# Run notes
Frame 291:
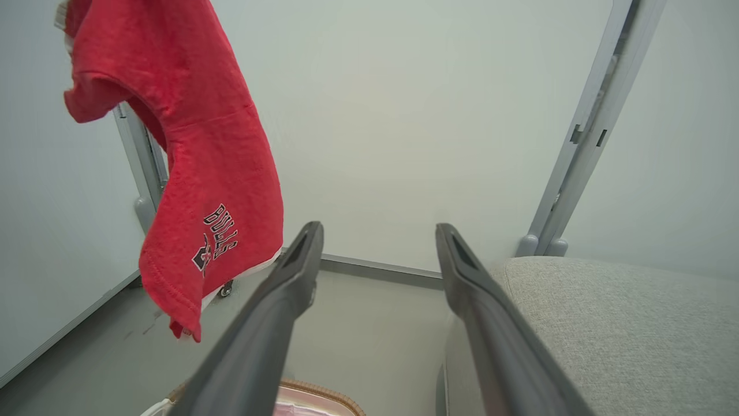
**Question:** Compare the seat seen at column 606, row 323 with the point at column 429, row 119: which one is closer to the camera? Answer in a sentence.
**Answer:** For the seat seen at column 606, row 323 versus the point at column 429, row 119, closer to the camera is the seat seen at column 606, row 323.

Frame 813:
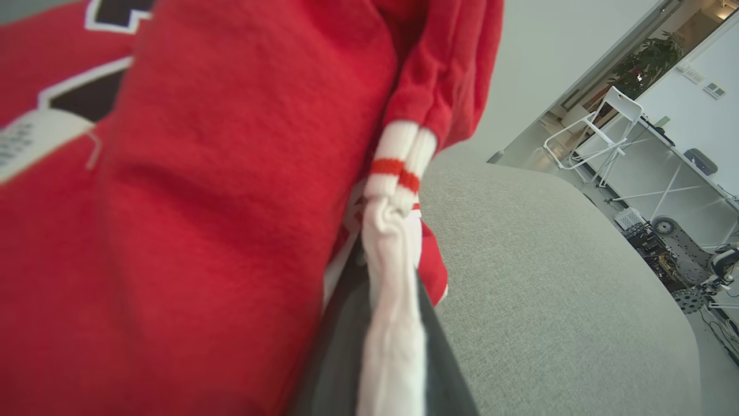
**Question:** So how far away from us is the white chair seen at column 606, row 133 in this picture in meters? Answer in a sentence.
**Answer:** The distance from the camera to the white chair seen at column 606, row 133 is 2.802 meters.

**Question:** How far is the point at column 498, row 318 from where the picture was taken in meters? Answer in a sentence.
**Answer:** The point at column 498, row 318 is at a depth of 0.226 meters.

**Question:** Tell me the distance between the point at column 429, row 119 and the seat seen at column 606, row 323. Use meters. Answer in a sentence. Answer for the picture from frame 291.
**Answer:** Measured in 3D, the distance from the point at column 429, row 119 to the seat seen at column 606, row 323 is 0.458 meters.

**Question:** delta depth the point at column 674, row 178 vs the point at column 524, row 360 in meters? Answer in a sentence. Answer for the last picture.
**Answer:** The range offset of the point at column 674, row 178 beyond the point at column 524, row 360 is 2.468 meters.

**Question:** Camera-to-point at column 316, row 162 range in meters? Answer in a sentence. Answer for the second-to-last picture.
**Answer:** The range from the camera to the point at column 316, row 162 is 0.687 meters.

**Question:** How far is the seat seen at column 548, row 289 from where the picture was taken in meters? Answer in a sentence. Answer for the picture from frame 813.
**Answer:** The seat seen at column 548, row 289 is at a depth of 0.297 meters.

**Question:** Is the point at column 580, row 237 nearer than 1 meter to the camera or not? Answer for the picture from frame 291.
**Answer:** yes

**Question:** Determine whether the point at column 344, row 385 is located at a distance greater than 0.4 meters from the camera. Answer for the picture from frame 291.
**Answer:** yes

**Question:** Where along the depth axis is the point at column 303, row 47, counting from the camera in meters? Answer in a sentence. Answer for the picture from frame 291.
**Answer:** The range from the camera to the point at column 303, row 47 is 0.574 meters.

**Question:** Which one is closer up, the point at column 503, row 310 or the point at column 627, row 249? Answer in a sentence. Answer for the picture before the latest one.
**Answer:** Between the point at column 627, row 249 and the point at column 503, row 310, the nearer to the camera turns out to be the point at column 503, row 310.

